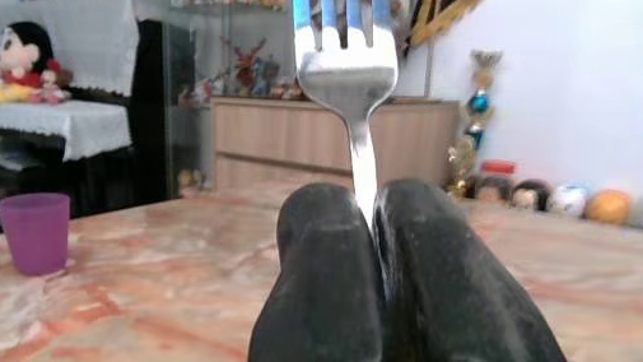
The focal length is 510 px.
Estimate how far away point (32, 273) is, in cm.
57.0
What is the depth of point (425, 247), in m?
0.07
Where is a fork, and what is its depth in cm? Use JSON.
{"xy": [350, 78], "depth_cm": 11.6}
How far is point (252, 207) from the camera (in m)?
0.95
